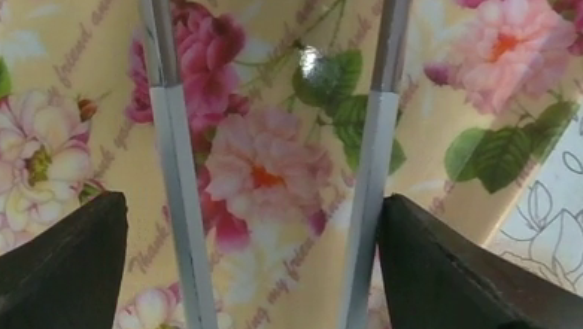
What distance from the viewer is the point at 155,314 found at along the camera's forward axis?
0.174m

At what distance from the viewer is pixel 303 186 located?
16.9 centimetres

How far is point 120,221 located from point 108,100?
0.037 metres

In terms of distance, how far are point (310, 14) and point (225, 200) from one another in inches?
2.07

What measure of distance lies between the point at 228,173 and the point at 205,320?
0.125 ft

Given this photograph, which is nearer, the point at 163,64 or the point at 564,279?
the point at 163,64

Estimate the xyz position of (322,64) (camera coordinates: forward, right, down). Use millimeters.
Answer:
(164, 8, -26)

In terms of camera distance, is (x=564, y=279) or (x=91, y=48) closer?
(x=91, y=48)

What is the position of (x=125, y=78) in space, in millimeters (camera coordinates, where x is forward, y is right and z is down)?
(162, -42, -22)

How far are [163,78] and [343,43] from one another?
0.151ft

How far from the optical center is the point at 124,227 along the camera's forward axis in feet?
0.480

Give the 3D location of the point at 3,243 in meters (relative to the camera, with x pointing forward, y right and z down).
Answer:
(0.168, -0.077, 0.021)

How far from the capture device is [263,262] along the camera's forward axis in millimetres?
173

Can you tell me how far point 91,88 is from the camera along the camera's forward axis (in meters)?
0.162

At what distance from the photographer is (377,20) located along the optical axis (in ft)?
0.534

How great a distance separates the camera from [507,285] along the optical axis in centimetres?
9.4

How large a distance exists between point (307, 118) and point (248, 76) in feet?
0.061

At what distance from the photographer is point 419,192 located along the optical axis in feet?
0.566

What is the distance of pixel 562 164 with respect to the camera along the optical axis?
0.177 meters

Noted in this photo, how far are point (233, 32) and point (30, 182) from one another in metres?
0.066
